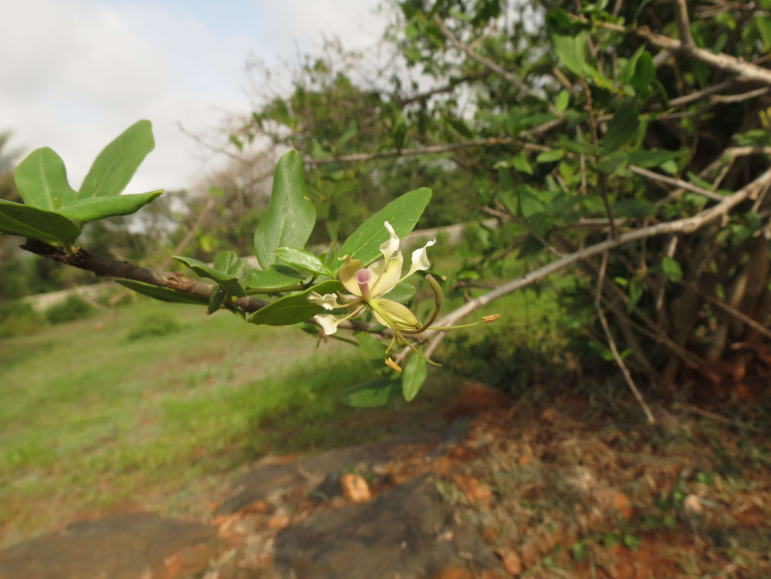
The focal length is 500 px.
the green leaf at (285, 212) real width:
18 millimeters
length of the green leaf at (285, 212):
45 millimeters
